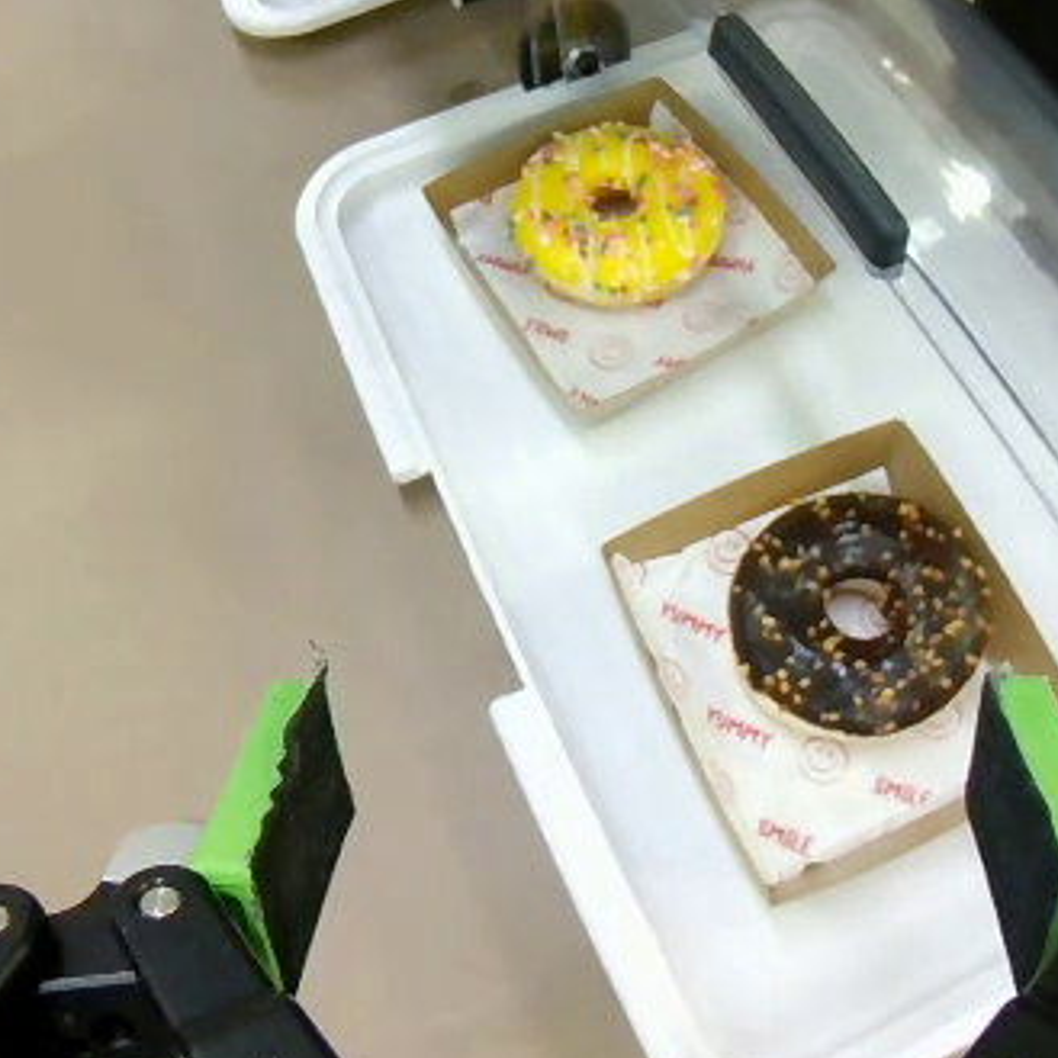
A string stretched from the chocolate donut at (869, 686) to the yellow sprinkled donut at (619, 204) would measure 0.24 m.
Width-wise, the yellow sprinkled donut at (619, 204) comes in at 0.09 m.
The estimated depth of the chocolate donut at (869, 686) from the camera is 0.38 m.
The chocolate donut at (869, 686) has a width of 0.09 m.
